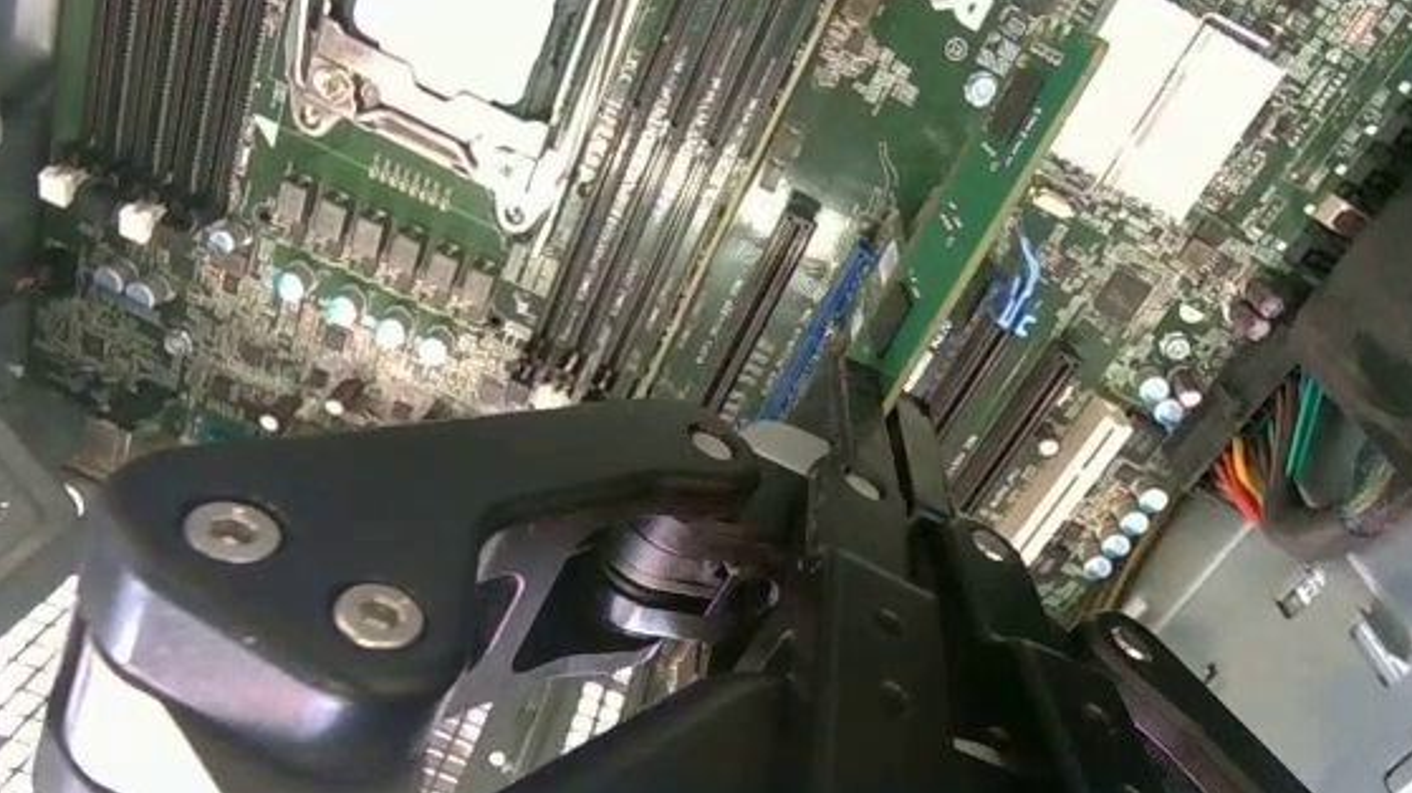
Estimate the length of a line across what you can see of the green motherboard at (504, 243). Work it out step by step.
Physical size ≈ 34.1 cm
Edge pixels: (49, 243), (1304, 243)
Size in pixels = 1304 - 49 = 1255 px
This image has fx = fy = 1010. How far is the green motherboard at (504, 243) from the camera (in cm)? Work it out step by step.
Depth = focal length · physical size / size in pixels = 1010 · 34.1 / 1255 = 27.4 cm
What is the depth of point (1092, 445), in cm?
27.5
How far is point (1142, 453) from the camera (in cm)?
28.6
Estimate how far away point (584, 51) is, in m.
0.240
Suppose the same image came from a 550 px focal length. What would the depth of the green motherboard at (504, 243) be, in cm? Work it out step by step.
Depth = focal length · physical size / size in pixels = 550 · 34.1 / 1255 = 14.9 cm
